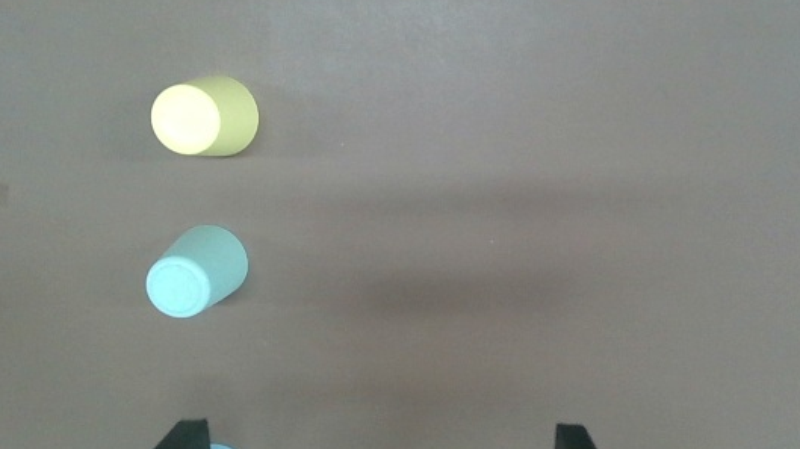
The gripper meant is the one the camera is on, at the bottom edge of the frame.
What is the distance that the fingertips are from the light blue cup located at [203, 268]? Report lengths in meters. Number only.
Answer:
0.39
